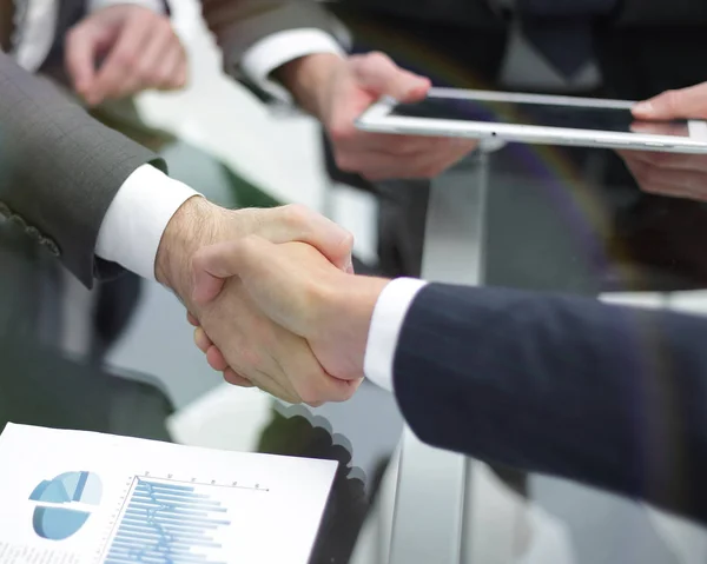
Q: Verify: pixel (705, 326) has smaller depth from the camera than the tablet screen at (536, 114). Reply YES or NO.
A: YES
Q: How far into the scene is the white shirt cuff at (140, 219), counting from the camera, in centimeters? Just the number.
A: 90.2
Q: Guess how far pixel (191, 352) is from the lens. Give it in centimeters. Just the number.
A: 90.0
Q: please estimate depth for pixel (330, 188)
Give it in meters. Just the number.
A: 1.048
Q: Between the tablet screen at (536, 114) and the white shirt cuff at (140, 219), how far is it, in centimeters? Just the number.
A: 31.1
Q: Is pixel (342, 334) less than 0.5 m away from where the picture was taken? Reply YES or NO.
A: NO
